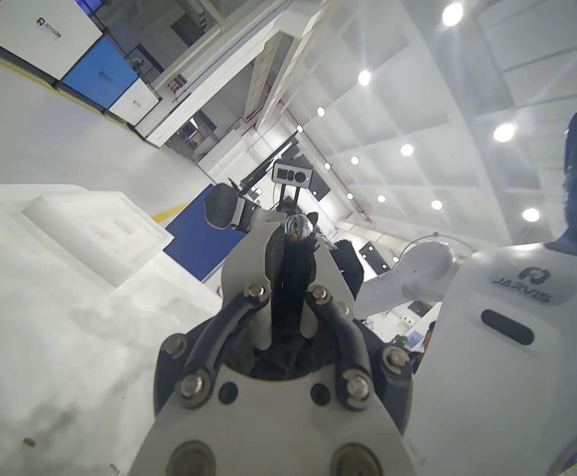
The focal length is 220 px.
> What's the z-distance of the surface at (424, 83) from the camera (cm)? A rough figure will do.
300 centimeters
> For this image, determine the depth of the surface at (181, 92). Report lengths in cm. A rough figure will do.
402 centimeters
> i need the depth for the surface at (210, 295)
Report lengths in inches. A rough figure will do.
26 inches
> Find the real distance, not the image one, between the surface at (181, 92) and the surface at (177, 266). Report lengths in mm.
4735 millimeters
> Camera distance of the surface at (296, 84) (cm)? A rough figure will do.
563 centimeters
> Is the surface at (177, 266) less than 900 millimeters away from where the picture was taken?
Yep
